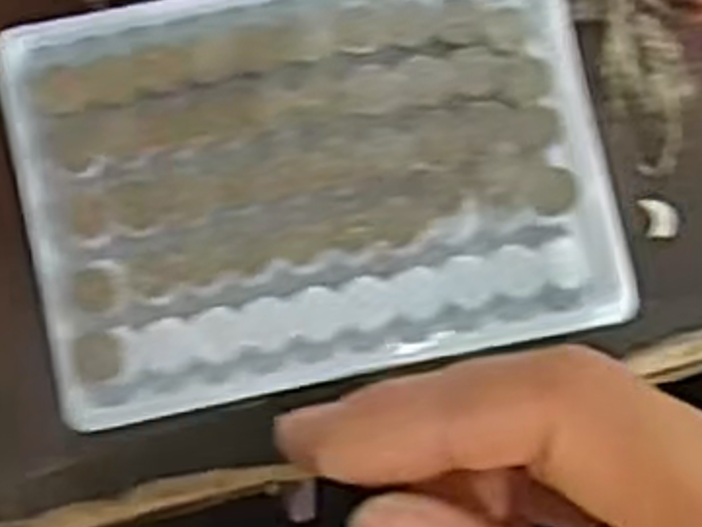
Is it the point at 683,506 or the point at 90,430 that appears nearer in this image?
the point at 683,506

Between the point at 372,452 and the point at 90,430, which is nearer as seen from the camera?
the point at 372,452

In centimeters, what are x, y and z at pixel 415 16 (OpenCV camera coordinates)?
(1.5, -5.7, 31.9)

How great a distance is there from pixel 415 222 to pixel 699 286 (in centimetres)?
7.5

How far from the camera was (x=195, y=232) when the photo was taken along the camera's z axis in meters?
0.311

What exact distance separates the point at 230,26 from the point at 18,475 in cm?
11.6

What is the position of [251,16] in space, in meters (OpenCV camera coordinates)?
(-0.024, -0.058, 0.324)

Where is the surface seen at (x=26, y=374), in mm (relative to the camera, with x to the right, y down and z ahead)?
(-76, 26, 313)

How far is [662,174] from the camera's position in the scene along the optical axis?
33.3cm

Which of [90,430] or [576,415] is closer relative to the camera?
[576,415]

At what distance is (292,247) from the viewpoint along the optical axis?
1.019 feet

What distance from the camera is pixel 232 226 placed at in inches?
12.28

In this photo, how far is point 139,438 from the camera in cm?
31.4

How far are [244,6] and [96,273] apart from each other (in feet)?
0.240

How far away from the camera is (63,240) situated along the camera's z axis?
12.10 inches

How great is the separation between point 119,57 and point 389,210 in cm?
7.2

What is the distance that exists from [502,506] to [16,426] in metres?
0.120

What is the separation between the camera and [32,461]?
1.017ft

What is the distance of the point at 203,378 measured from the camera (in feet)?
1.023

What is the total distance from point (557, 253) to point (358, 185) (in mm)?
48

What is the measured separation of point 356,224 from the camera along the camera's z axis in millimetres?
309
